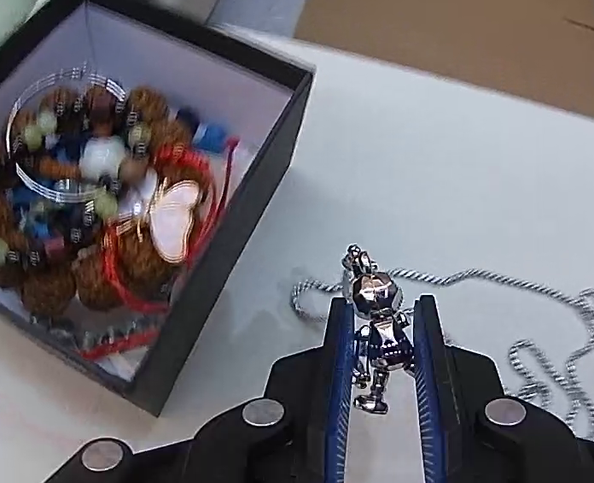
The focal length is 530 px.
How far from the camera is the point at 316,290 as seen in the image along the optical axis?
0.651 feet

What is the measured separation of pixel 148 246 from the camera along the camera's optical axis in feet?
0.538

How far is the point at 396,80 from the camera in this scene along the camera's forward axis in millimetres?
248

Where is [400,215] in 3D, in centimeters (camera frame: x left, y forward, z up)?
(-4.3, 21.6, 1.1)

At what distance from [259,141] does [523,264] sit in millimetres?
124

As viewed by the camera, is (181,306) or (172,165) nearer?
(181,306)

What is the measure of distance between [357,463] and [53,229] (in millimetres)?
130

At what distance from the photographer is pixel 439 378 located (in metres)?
0.084

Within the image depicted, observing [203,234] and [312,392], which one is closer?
[312,392]

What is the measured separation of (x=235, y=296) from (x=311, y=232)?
0.040 meters

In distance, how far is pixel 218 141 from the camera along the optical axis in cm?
20.9

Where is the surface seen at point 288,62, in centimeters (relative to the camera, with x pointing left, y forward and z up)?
(0.4, 16.9, 5.9)

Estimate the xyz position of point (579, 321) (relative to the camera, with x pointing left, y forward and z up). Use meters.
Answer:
(-0.122, 0.204, -0.038)

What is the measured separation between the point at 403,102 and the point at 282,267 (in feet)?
0.340

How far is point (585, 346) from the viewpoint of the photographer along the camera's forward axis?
0.654ft

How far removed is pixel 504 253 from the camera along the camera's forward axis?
0.214 metres

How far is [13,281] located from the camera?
153 millimetres

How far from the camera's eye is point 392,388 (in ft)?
0.613

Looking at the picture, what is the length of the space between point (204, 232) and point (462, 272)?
107 mm

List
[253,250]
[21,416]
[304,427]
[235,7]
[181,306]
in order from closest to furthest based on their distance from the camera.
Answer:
[304,427], [181,306], [21,416], [253,250], [235,7]

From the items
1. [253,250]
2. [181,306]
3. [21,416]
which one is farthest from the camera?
[253,250]

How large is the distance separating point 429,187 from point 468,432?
163 millimetres

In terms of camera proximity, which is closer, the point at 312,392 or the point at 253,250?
the point at 312,392
